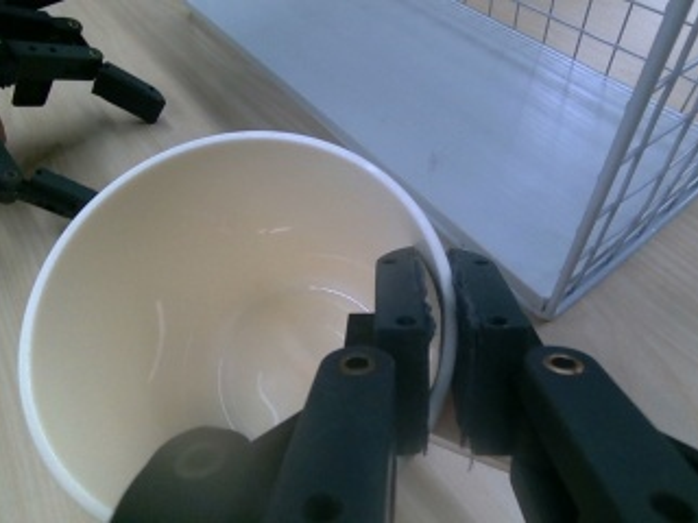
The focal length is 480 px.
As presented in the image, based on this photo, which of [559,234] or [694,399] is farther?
[559,234]

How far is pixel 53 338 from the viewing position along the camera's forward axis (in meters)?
0.11

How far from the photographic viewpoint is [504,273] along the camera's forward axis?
211 millimetres

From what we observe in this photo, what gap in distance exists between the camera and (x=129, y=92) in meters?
0.32

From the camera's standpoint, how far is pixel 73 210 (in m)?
0.26

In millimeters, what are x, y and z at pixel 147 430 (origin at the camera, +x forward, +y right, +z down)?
(136, -55, 47)

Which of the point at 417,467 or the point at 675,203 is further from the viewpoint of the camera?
the point at 675,203

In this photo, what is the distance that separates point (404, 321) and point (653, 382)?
161 millimetres

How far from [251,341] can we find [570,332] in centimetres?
13.6

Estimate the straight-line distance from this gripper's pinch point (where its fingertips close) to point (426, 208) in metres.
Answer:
0.14

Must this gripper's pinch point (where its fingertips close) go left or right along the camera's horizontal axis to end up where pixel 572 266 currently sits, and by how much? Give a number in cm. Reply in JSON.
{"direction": "right", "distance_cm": 6.4}

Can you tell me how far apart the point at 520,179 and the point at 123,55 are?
333 mm

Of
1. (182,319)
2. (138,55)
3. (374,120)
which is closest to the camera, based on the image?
(182,319)

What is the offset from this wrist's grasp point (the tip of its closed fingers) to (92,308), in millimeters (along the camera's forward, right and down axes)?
(17, -84, 6)

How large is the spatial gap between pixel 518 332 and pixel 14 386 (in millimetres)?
238

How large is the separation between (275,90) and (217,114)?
44mm

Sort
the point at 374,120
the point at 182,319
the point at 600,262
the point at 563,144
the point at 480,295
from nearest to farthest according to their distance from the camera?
the point at 480,295, the point at 182,319, the point at 600,262, the point at 563,144, the point at 374,120

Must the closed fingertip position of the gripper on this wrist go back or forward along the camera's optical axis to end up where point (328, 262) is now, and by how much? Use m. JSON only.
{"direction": "forward", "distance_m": 0.068}

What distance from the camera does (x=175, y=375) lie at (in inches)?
6.56

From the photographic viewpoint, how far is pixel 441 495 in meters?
0.17

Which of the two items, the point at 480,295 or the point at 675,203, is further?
the point at 675,203

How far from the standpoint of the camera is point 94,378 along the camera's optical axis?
12.3 centimetres

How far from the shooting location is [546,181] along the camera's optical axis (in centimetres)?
23.7

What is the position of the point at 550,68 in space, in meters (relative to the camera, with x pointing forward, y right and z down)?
(0.292, 0.129, -0.124)

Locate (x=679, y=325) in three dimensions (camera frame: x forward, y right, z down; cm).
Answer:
(19.7, 14.6, 2.9)

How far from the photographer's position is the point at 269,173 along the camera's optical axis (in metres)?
0.15

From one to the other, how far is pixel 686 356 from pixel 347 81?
0.24m
